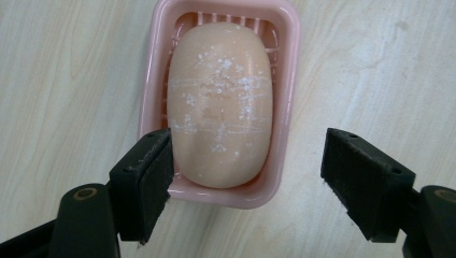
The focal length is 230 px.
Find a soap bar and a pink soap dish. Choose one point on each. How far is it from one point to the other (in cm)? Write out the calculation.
Soap bar: at (218, 104), depth ≈ 11.8 cm
Pink soap dish: at (268, 16), depth ≈ 13.3 cm
Difference across the image ≈ 5.9 cm
Depth difference = 13.3 - 11.8 = 1.5 cm
Straight-line distance = sqrt(difference across the image^2 + depth difference^2) = sqrt(5.9^2 + 1.5^2) = 6.1 cm
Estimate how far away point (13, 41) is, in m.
0.167
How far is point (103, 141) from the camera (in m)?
0.168
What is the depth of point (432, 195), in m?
0.061
